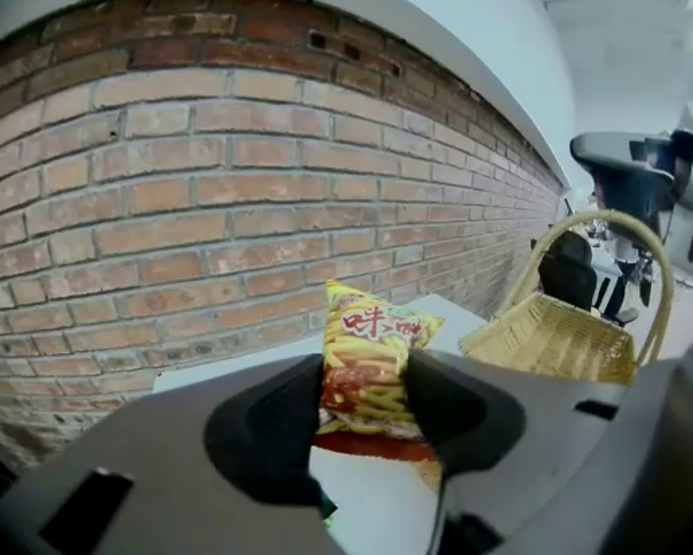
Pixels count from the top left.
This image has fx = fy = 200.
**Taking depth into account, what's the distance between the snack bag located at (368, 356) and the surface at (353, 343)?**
Straight-line distance, the snack bag located at (368, 356) to the surface at (353, 343): 0.4 in.

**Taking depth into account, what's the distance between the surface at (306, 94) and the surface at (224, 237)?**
Straight-line distance, the surface at (306, 94) to the surface at (224, 237): 11.4 in.

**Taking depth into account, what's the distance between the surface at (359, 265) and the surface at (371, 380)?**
Straight-line distance, the surface at (359, 265) to the surface at (371, 380): 15.4 in.

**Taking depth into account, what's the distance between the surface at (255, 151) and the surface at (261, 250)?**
Straight-line distance, the surface at (255, 151) to the surface at (261, 250): 6.8 in.

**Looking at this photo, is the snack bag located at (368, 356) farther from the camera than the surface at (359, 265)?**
nope

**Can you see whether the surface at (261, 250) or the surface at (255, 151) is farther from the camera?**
Measured from the camera, the farther of the surface at (261, 250) and the surface at (255, 151) is the surface at (261, 250).

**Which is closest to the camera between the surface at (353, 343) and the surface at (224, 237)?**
For the surface at (353, 343) versus the surface at (224, 237), closer to the camera is the surface at (353, 343).

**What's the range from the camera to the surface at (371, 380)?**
The surface at (371, 380) sits 3.5 in from the camera.

